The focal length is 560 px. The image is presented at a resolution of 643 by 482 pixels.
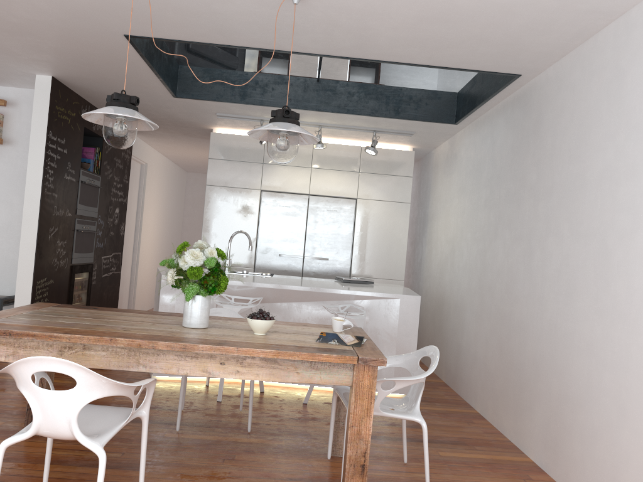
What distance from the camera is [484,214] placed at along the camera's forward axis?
4693 mm

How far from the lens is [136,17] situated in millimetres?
3421

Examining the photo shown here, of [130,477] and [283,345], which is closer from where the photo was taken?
[283,345]

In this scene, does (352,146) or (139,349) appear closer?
(139,349)

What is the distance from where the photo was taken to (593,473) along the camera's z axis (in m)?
2.75

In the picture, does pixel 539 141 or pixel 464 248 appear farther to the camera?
pixel 464 248

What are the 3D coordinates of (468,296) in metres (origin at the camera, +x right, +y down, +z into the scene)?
(1.30, 0.49, 4.94)

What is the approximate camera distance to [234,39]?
3.64 metres

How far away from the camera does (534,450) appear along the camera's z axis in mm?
3404

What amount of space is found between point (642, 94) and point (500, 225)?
5.83 feet

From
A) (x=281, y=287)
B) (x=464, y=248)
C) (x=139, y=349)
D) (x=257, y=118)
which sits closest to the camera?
(x=139, y=349)

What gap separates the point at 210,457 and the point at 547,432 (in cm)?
195

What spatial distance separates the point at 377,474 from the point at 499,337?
1.62 metres

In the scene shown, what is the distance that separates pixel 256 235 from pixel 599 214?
419cm

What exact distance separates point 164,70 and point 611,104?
3454 mm

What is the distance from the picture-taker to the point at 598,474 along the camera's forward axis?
2.71 metres

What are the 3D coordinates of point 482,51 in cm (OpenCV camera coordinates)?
(101, -119, 348)

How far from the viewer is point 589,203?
301cm

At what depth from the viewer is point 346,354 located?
243 centimetres

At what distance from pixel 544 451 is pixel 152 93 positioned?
4.35 m

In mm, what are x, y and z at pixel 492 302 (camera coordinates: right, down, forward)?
(1331, 476, 4330)

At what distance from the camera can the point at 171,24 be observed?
348 cm

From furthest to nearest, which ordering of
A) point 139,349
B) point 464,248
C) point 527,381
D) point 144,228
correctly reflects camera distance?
point 144,228, point 464,248, point 527,381, point 139,349
